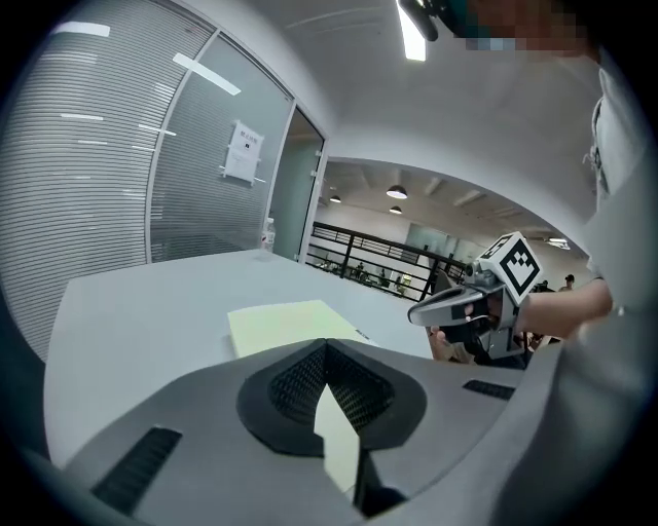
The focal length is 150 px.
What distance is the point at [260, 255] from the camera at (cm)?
about 78 cm
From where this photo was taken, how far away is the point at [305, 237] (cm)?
about 248 cm
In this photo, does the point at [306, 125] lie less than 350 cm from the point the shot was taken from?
yes
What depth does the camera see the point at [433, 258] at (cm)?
about 192 cm
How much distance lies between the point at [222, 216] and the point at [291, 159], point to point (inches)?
about 53 in
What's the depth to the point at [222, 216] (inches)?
about 45 in
